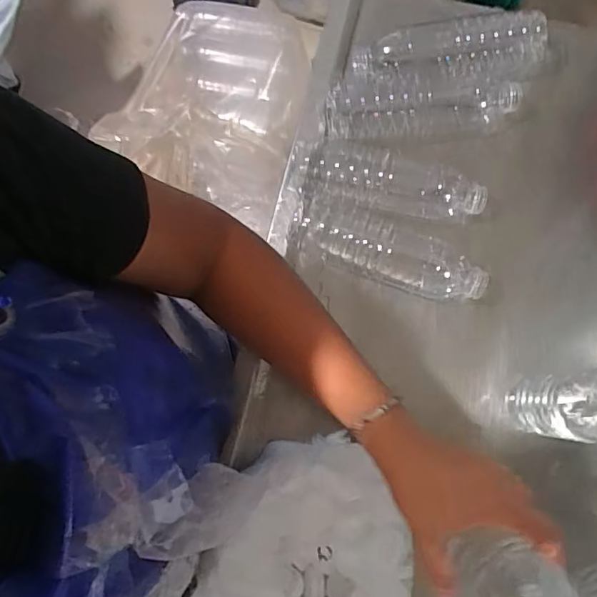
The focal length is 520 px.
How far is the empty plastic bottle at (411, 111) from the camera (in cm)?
57.3
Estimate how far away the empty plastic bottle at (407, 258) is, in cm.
54.4
